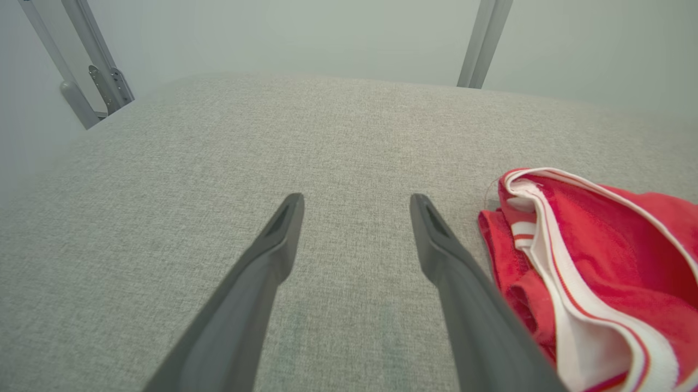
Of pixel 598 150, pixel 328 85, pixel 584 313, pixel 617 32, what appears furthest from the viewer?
pixel 617 32

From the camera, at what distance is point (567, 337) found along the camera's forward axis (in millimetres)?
115

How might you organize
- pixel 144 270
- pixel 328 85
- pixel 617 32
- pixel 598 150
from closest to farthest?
pixel 144 270
pixel 598 150
pixel 328 85
pixel 617 32

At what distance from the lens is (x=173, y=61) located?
71.3cm

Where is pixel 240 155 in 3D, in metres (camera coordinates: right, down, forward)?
(-0.096, -0.025, 0.232)

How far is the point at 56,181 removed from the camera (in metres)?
0.210

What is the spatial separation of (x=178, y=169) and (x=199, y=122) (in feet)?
0.261

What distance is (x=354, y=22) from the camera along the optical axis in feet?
1.999

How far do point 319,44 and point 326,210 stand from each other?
1.929ft

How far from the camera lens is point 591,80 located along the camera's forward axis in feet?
2.094

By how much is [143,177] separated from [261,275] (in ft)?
0.669

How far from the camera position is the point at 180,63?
0.715m

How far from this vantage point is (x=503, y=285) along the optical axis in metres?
0.146

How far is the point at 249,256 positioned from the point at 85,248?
170 mm

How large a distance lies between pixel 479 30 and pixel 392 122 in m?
0.495

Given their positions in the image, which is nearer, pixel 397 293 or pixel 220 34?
pixel 397 293

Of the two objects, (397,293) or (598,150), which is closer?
(397,293)

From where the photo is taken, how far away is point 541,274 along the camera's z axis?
0.134 metres

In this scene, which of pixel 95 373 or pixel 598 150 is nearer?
pixel 95 373

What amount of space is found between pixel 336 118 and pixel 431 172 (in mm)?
119

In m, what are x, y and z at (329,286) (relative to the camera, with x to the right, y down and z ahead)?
(-0.012, 0.059, 0.151)

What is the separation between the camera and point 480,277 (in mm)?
68

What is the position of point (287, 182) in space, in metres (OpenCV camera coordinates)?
(-0.049, -0.001, 0.208)
